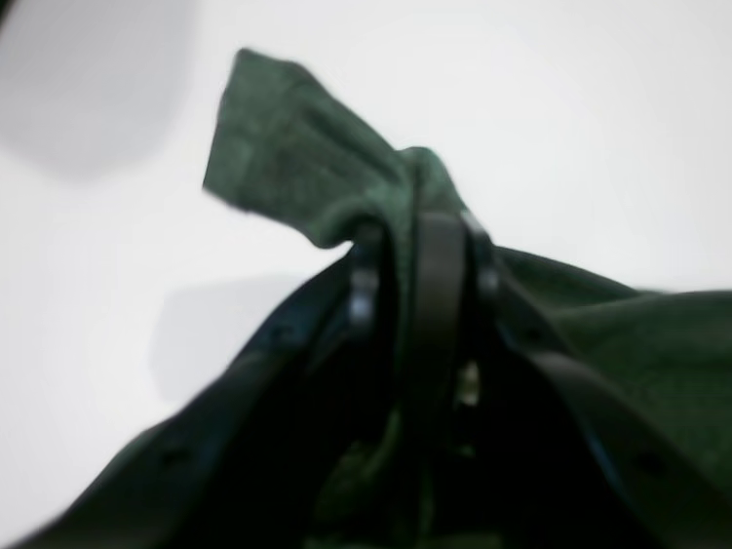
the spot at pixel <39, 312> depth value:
198 mm
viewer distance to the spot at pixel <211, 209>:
217 mm
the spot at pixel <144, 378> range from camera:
188 mm
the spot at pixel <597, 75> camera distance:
255 mm
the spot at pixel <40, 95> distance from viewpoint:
237 mm
